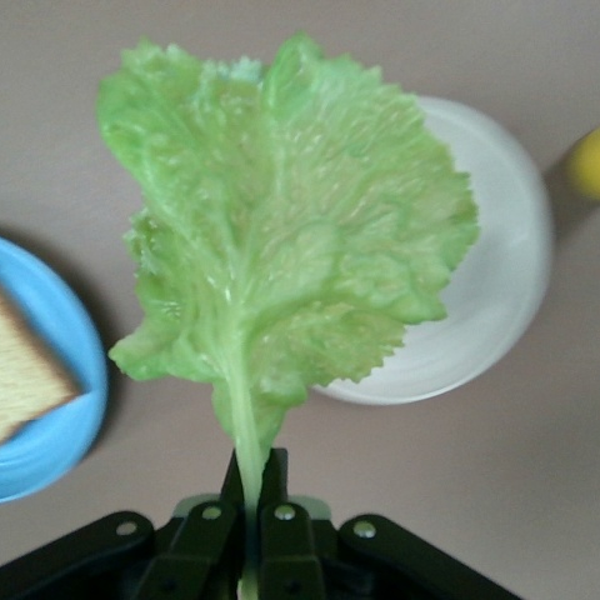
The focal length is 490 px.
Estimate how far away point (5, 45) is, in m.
0.305
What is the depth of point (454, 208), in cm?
14.1
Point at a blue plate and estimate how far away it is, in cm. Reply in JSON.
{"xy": [66, 431], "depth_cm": 34.3}
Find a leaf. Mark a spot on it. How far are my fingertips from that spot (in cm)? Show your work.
Where the fingertips would meet: at (262, 478), depth ≈ 16.4 cm
Leaf: at (291, 250), depth ≈ 13.7 cm
Forward = object depth − fingertip depth = 13.7 − 16.4 = -2.7 cm
Right of the fingertips ≈ 1.0 cm
Down from the fingertips ≈ -7.4 cm
Total distance = √(forward² + right² + down²) = √((-2.7)² + 1.0² + (-7.4)²) = 7.9 cm
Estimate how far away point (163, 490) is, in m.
0.381
